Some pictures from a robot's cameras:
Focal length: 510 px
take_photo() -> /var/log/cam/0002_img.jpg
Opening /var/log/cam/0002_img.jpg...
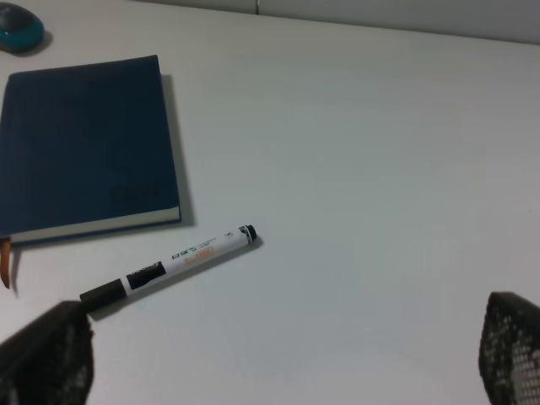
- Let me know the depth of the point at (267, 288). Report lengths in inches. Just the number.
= 16.2
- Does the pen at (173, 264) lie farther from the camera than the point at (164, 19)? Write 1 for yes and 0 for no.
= 0
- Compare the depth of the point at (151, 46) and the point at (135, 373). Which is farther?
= point at (151, 46)
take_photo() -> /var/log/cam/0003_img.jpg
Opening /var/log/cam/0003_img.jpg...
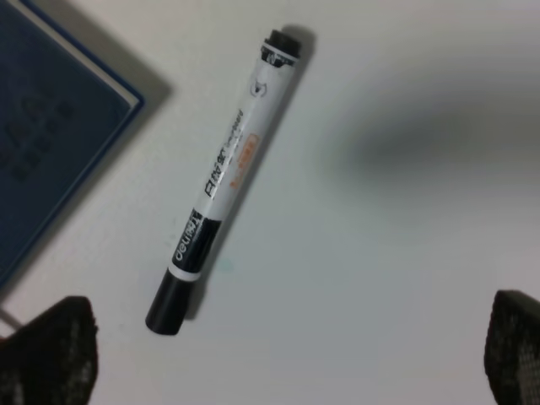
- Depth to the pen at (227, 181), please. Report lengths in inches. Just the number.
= 8.3
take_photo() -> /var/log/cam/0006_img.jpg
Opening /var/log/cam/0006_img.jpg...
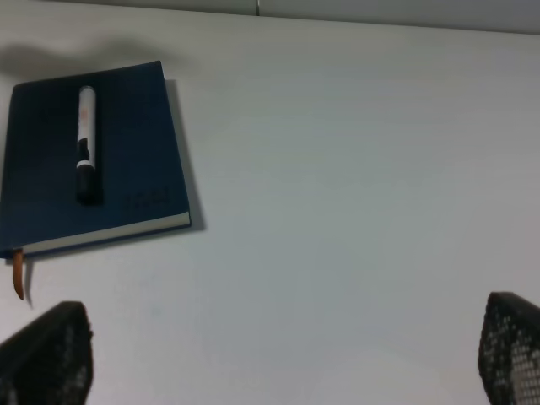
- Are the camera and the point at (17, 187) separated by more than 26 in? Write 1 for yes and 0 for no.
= 0
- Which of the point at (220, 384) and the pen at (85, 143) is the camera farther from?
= pen at (85, 143)
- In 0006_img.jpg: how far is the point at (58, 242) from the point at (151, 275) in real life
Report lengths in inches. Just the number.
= 3.2
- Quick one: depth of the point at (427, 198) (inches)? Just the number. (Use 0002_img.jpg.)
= 18.6
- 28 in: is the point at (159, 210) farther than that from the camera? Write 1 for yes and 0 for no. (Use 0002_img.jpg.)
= 0
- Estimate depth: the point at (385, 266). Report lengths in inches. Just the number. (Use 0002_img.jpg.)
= 16.8
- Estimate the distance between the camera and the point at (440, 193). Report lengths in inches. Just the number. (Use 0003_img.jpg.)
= 8.9
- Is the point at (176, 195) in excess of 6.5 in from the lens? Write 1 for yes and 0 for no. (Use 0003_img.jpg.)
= 1
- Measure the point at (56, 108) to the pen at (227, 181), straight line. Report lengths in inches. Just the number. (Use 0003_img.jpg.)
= 2.8
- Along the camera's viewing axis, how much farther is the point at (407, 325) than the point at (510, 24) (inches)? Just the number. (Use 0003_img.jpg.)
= 1.8
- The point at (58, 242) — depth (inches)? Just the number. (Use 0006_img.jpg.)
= 16.7
